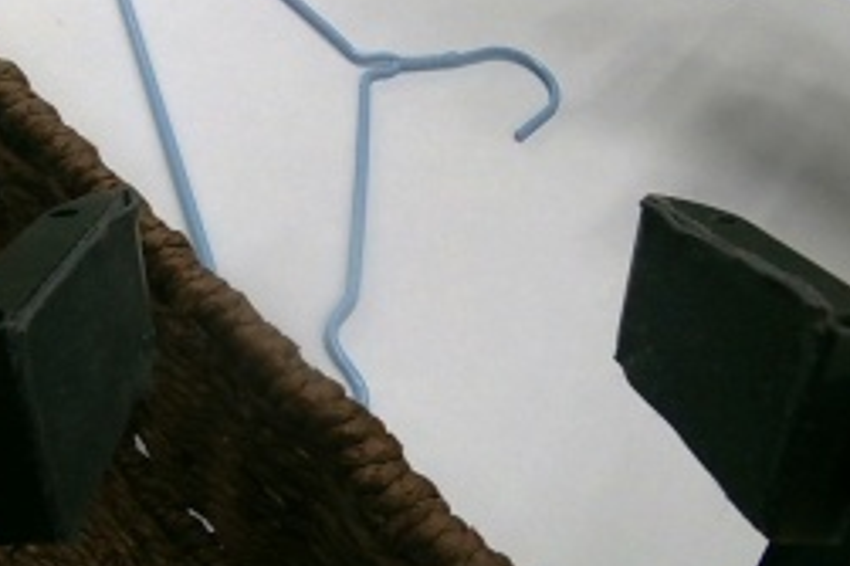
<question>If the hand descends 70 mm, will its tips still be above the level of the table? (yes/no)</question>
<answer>yes</answer>
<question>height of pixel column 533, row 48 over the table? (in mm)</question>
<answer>about 0 mm</answer>
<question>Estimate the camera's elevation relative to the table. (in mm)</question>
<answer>about 226 mm</answer>
